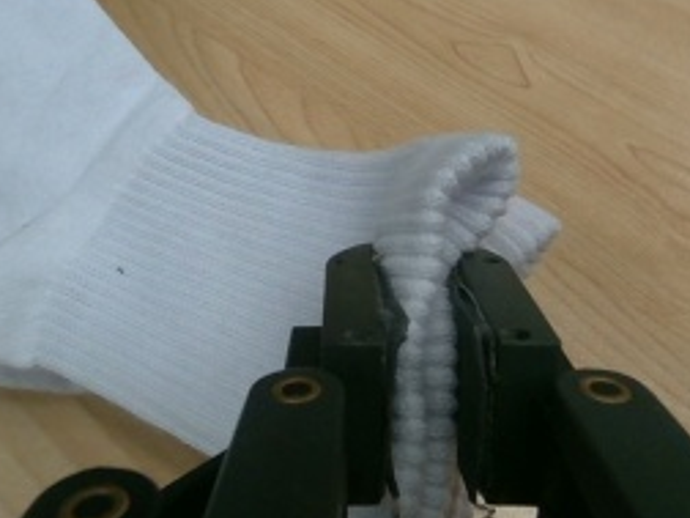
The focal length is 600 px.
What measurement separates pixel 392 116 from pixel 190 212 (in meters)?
0.075

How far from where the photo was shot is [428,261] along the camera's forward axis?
94mm

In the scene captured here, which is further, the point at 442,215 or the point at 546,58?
the point at 546,58

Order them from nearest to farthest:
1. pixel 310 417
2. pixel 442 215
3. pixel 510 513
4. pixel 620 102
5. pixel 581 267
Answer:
pixel 310 417
pixel 442 215
pixel 510 513
pixel 581 267
pixel 620 102

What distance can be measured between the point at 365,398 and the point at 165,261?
0.088m

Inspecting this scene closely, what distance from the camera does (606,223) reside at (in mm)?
172

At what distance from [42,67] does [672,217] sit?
198mm

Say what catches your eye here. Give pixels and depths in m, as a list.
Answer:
- ribbed cuff (439,206): 0.100 m

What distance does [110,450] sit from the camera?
154 millimetres

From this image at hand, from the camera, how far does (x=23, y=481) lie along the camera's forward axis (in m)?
0.153

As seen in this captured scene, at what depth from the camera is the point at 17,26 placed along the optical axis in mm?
193

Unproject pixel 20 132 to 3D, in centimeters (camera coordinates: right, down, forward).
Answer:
(-9.9, -3.8, 18.3)

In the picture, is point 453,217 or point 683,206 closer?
point 453,217

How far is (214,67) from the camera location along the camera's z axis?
209mm

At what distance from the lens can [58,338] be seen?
5.40 inches

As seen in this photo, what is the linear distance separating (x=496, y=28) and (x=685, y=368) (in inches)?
5.04

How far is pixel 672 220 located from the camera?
171mm

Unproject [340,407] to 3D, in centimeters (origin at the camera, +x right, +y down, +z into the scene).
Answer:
(0.0, 1.7, 6.7)
